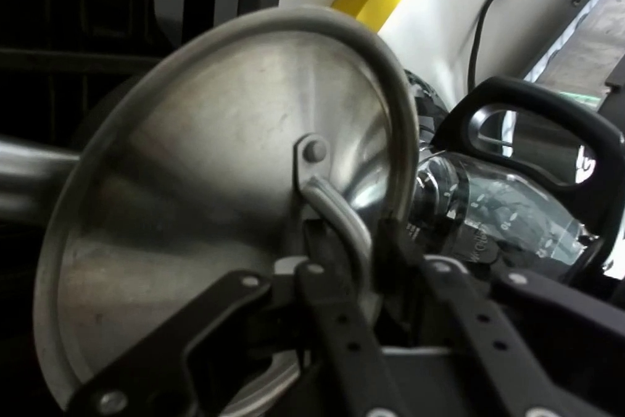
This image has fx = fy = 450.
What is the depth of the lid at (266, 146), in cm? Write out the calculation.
Actual size ≈ 15.2 cm
Opposite edges: (37, 273), (402, 72)
Size in pixels = sqrt((402 - 37)^2 + (273 - 72)^2) = 417 px
Depth = focal length * actual size / size in pixels = 450 * 15.2 / 417 = 16.4 cm
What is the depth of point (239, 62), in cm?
14.4
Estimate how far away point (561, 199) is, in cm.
28.5
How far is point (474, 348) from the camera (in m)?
0.088
